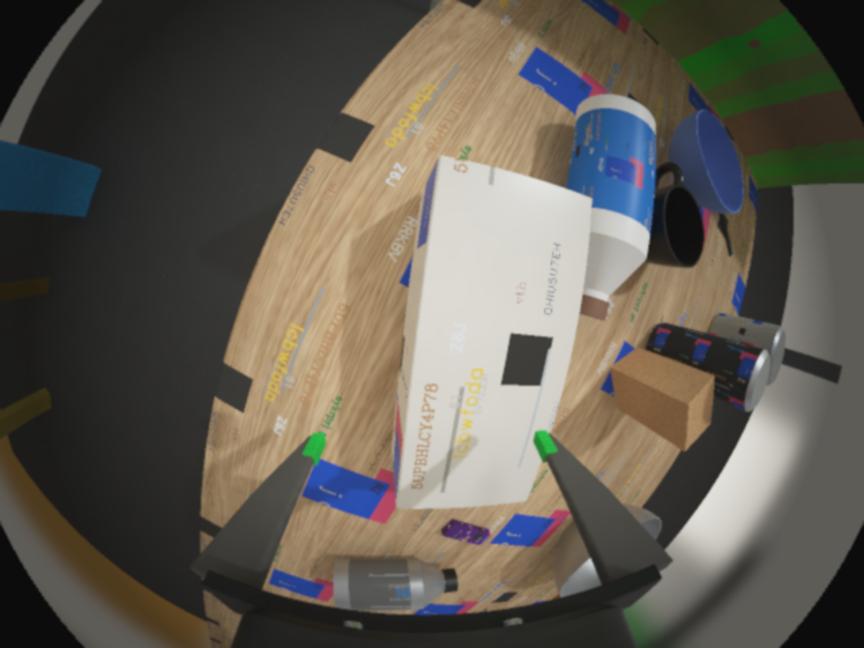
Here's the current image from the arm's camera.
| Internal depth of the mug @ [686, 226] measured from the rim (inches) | 2.0 inches |
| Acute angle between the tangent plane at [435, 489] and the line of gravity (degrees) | 90 deg |
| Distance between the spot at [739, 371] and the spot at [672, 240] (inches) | 5.6 inches |
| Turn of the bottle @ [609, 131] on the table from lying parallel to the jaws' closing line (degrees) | 75 deg |
